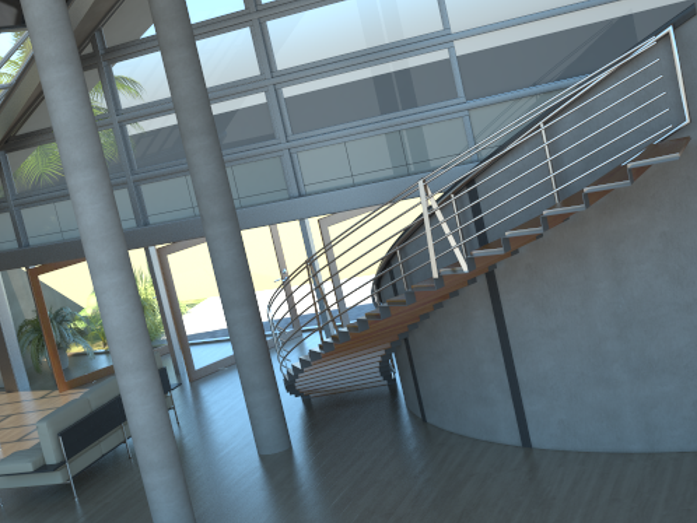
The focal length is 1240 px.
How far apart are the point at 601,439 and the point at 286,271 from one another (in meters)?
8.47

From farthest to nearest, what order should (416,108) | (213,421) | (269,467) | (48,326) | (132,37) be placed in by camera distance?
(48,326) > (132,37) > (416,108) > (213,421) > (269,467)

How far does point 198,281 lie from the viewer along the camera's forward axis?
17.7 metres

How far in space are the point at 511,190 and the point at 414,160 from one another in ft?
17.3

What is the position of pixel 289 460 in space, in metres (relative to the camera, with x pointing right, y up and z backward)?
(-0.62, -2.07, -12.87)

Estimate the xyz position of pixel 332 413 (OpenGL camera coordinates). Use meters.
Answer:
(-0.19, -1.74, -14.32)

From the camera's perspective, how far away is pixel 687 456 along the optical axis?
421 inches

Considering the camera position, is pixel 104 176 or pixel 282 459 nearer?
pixel 104 176

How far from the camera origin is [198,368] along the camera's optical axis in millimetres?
17616

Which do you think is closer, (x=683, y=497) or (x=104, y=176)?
(x=683, y=497)

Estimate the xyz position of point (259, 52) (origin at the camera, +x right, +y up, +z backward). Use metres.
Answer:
(-1.19, 2.79, -16.52)

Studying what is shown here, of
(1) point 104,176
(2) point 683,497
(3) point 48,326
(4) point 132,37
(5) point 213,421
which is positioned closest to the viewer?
(2) point 683,497

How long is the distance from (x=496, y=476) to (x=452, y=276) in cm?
198

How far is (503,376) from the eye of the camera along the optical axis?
11725mm

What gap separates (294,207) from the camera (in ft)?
54.4

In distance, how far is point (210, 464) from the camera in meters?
13.3

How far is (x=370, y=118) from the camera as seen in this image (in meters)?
16.3

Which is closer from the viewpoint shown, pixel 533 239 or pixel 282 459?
pixel 533 239

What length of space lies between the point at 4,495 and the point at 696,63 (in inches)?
341

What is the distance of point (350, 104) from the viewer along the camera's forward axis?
16354 mm

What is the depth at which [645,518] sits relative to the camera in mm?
9609

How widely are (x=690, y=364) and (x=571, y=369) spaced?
40.6 inches

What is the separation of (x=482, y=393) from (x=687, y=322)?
2.24 m
